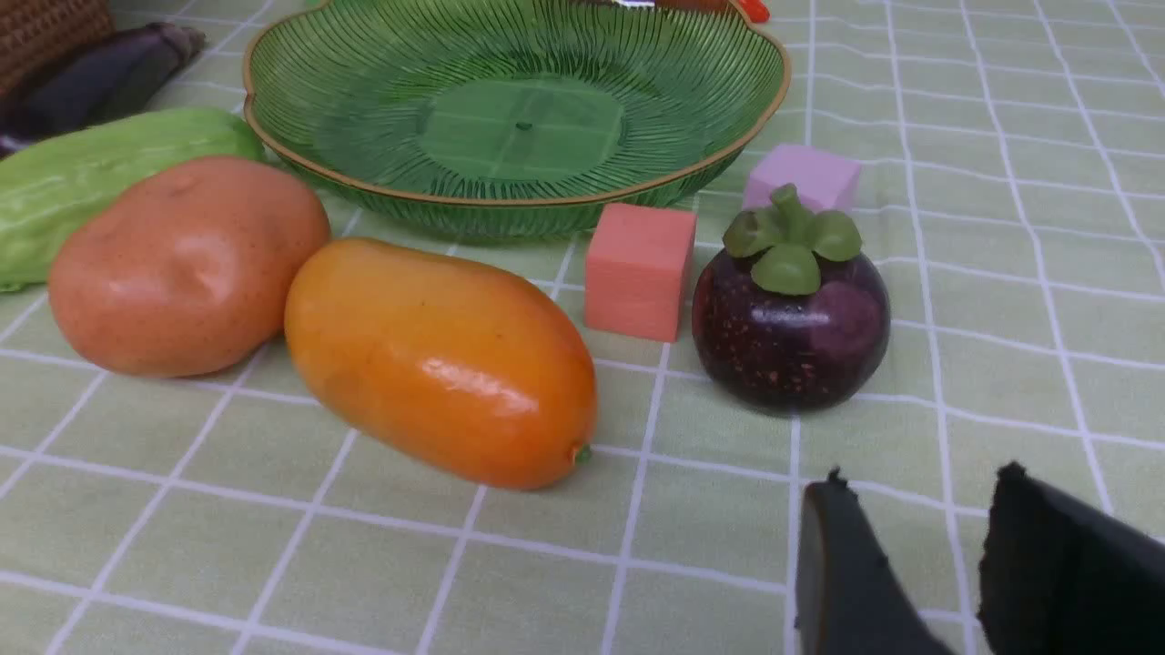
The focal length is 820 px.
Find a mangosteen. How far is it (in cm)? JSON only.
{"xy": [790, 303], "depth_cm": 24.1}
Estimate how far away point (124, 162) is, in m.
0.310
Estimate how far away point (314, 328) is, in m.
0.247
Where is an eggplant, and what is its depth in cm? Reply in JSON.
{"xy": [98, 83], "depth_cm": 38.3}
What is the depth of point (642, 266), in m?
0.280
